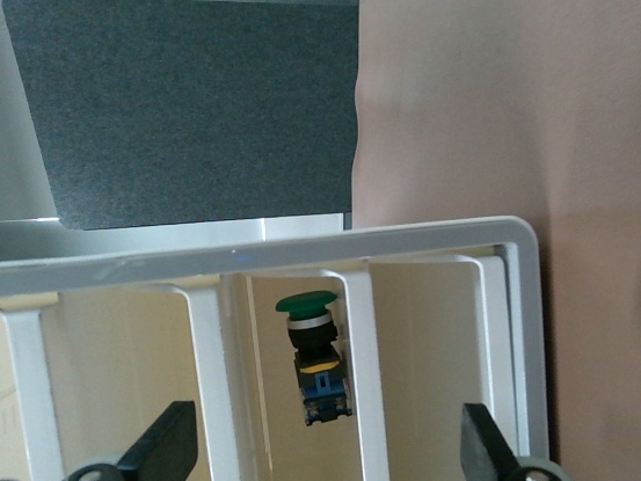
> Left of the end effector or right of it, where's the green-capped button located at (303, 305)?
I'm going with left.
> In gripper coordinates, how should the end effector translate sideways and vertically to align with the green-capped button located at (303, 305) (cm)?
You'd move 2.2 cm left and 2.4 cm up.
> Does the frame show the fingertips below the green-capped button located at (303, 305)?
Yes.
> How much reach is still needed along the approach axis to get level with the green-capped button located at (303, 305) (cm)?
About 10.9 cm.
